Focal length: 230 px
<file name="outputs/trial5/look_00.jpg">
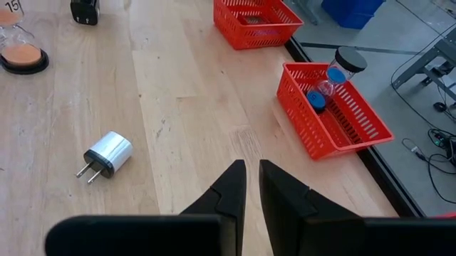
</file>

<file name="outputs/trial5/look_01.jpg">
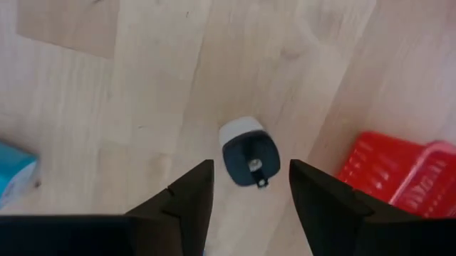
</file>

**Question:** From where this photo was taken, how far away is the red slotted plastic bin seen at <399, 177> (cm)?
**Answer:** Approx. 11.5 centimetres

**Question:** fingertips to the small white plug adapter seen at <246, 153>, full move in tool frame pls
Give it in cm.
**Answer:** 0.3 centimetres left; 0.4 centimetres up; 0.8 centimetres forward

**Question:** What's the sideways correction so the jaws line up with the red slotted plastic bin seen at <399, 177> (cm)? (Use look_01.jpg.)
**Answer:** 7.4 centimetres right

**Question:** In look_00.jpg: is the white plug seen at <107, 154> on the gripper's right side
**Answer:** No

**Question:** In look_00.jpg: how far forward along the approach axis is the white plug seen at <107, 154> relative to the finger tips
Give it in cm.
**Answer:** Approx. 9.7 centimetres

